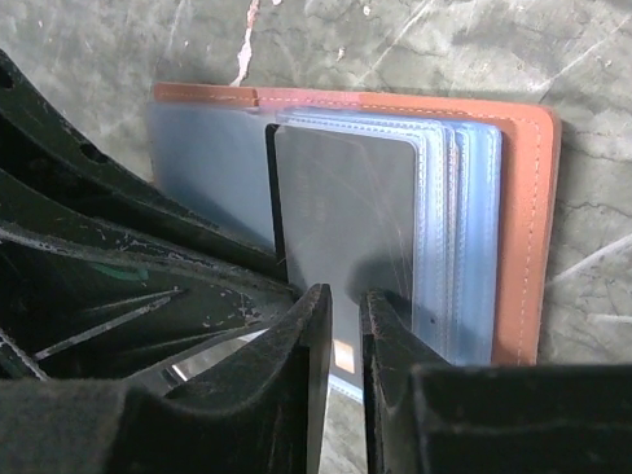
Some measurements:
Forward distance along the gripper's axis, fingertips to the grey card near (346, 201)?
2.0 centimeters more.
